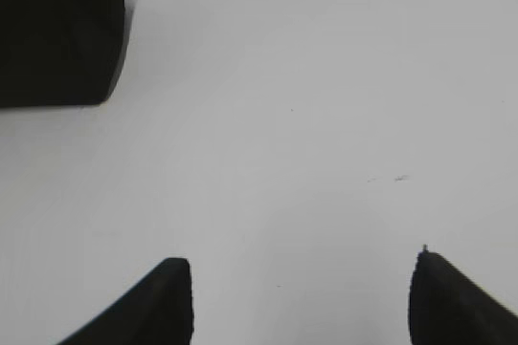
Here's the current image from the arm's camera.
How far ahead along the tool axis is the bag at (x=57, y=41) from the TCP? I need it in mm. Approx. 309 millimeters
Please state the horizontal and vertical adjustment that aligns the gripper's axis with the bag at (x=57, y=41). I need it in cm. 19.4 centimeters left / 2.8 centimeters up
